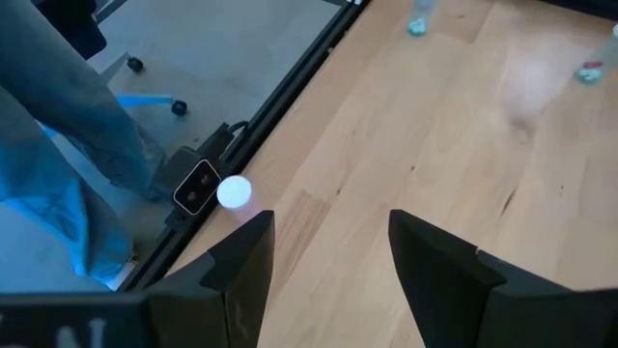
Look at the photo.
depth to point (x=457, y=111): 0.330 m
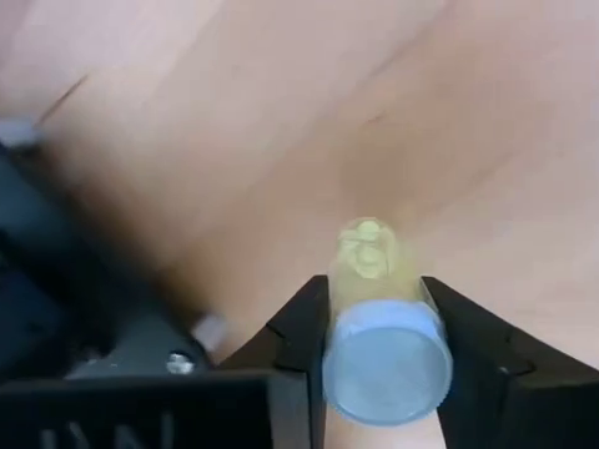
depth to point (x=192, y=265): 0.173 m
